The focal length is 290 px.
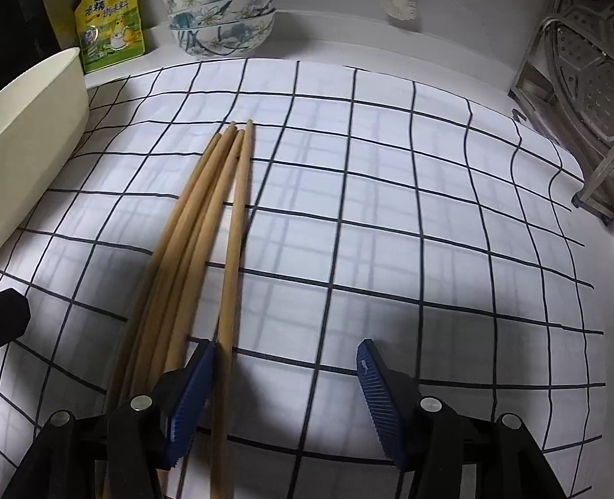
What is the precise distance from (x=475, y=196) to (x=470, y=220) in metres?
0.026

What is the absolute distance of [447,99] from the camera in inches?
7.42

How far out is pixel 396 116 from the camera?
20.3cm

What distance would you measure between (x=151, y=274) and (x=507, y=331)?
19.2 cm

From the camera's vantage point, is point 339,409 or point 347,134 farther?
point 347,134

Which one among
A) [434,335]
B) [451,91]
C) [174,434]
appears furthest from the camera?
[451,91]

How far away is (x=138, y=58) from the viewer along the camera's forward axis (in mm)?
311

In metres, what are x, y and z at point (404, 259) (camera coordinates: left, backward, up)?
(-0.051, -0.147, -0.005)

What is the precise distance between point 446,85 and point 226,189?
0.292 meters

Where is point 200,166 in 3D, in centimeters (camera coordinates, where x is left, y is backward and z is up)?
(6.6, -17.1, 5.4)

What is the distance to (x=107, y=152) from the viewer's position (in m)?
0.183

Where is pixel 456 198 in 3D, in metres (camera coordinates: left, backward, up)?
(-0.099, -0.173, 0.036)

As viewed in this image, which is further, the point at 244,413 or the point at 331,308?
the point at 331,308

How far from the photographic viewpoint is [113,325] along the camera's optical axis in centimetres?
11.9

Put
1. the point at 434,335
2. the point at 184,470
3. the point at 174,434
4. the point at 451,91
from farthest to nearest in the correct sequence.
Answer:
the point at 451,91, the point at 434,335, the point at 184,470, the point at 174,434

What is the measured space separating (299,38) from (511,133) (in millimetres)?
288

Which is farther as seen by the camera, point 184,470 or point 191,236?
point 191,236

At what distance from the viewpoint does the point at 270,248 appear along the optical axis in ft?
0.479

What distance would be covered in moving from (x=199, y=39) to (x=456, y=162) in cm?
25.8

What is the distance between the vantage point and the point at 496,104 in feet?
0.908

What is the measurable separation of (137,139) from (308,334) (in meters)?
0.197

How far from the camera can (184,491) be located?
0.271 feet

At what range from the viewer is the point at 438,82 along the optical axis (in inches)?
10.97
